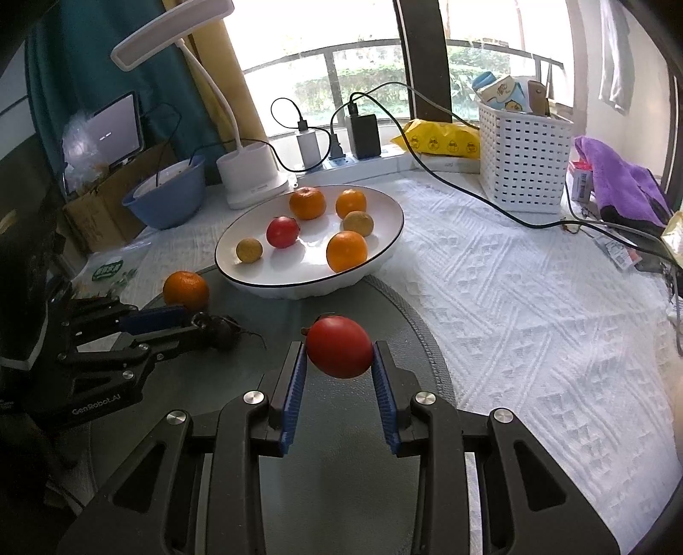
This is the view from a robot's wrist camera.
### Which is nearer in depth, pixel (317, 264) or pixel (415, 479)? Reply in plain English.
Out of pixel (317, 264) and pixel (415, 479), closest to the camera is pixel (415, 479).

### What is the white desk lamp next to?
The white desk lamp is next to a blue bowl.

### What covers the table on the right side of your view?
The table there is covered with a white, textured cloth.

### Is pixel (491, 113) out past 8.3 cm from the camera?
yep

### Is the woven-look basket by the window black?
No, it's white.

